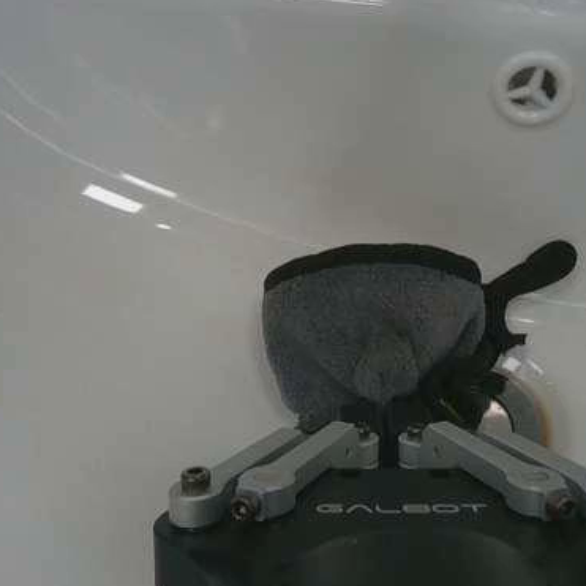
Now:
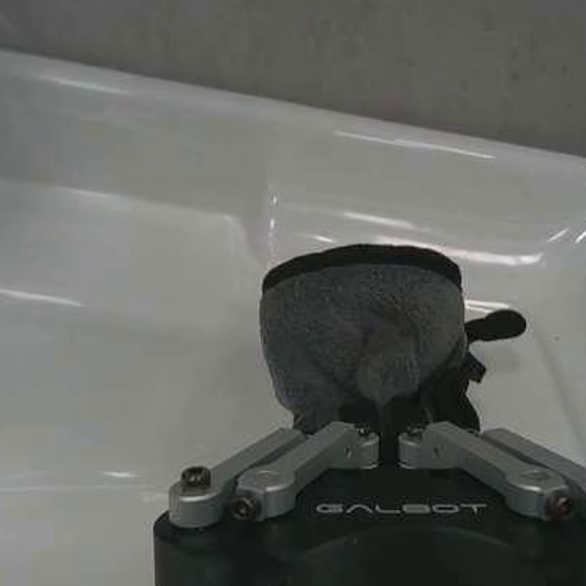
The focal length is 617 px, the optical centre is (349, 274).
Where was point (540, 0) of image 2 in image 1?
out of view
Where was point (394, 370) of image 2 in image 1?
moved
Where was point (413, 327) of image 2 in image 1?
moved
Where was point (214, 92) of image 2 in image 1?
out of view
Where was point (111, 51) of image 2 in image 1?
out of view
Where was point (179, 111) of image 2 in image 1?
out of view
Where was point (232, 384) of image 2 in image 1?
out of view
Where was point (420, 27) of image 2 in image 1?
out of view
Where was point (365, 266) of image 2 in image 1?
moved
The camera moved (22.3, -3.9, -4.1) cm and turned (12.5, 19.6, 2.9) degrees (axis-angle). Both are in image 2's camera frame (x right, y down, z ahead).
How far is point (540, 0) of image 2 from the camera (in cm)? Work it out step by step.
Same point in image 1: out of view, so can't triangulate
Depth by eye ~ 34.5 cm
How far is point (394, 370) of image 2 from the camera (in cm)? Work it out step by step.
Same point in image 1: it moved, so can't triangulate
Depth by eye ~ 19.7 cm
